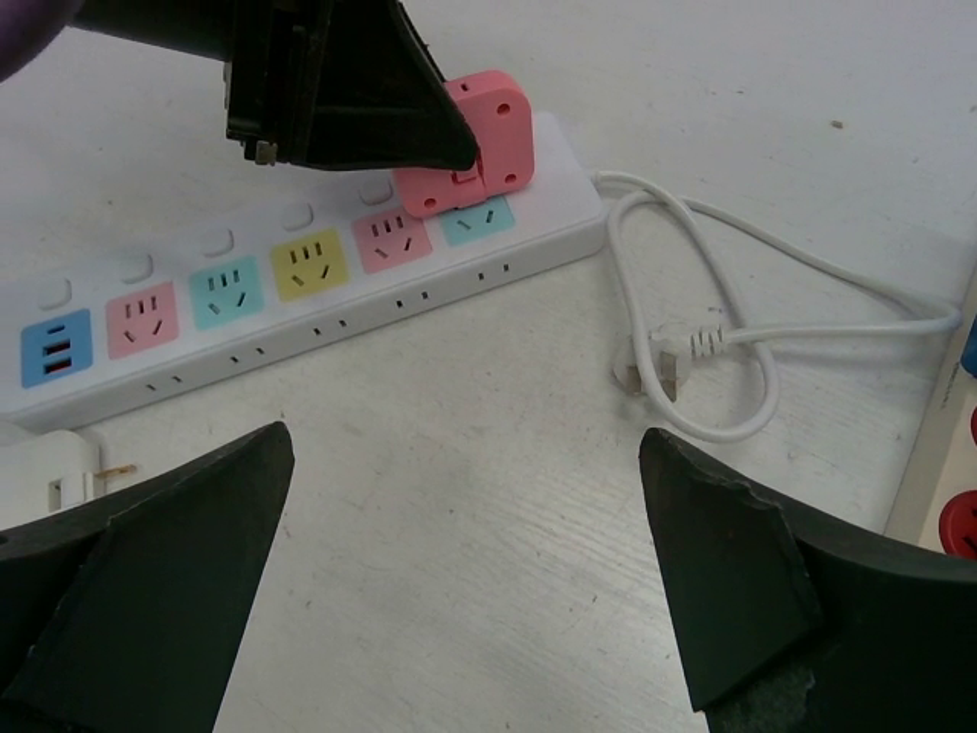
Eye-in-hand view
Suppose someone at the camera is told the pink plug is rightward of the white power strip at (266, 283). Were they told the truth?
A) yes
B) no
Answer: A)
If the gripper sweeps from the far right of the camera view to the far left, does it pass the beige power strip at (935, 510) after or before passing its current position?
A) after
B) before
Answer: B)
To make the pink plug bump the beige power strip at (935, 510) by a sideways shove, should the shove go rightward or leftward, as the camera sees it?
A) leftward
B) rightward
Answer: B)
